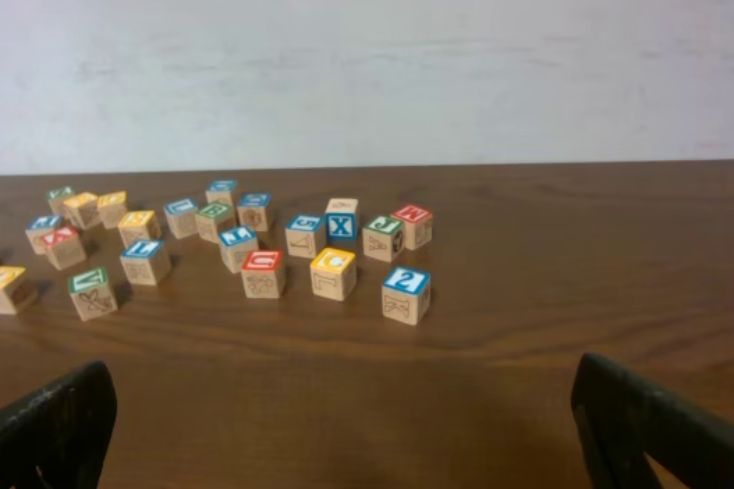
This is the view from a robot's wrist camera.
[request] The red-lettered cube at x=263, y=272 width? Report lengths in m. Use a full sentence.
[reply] The real width of the red-lettered cube at x=263, y=272 is roughly 0.035 m.
